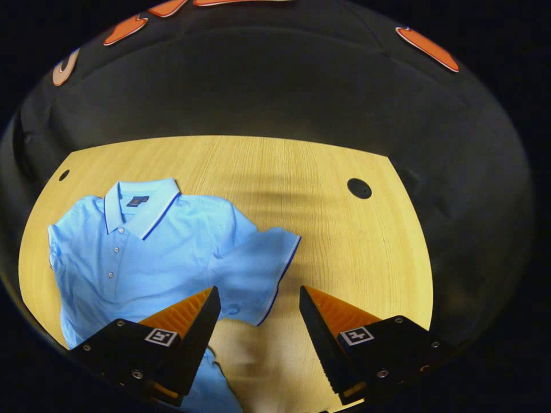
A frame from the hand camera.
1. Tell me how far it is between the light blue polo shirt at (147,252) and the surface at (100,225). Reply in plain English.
A string stretched from the light blue polo shirt at (147,252) to the surface at (100,225) would measure 11.8 cm.
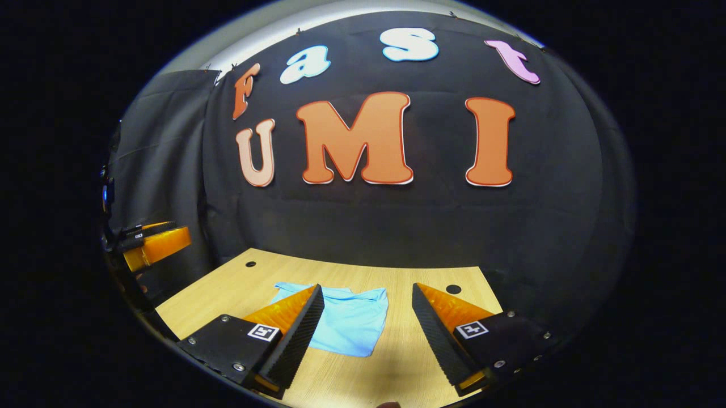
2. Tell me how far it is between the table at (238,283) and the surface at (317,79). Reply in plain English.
A string stretched from the table at (238,283) to the surface at (317,79) would measure 87.0 cm.
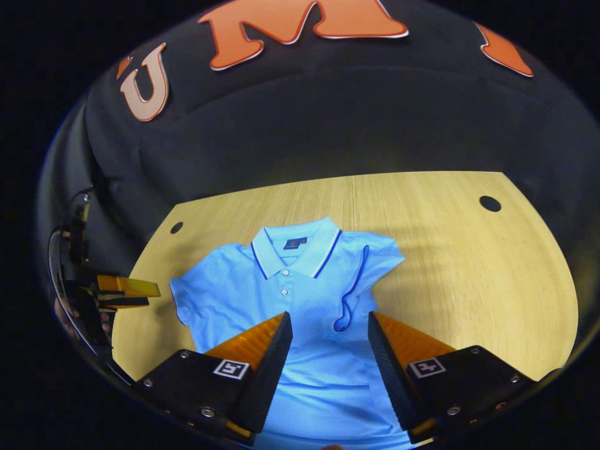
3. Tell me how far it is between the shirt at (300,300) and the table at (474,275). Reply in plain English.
A string stretched from the shirt at (300,300) to the table at (474,275) would measure 25.9 cm.
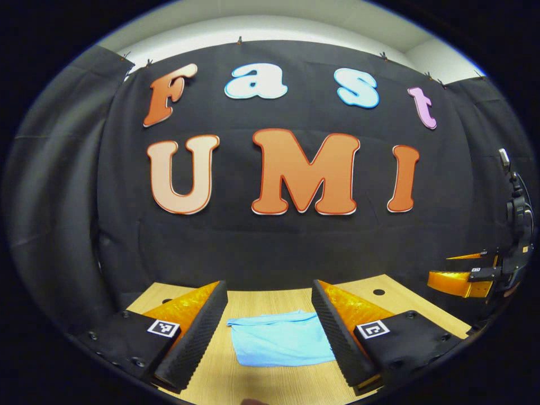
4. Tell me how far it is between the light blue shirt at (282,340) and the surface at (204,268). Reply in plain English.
A string stretched from the light blue shirt at (282,340) to the surface at (204,268) would measure 43.6 cm.
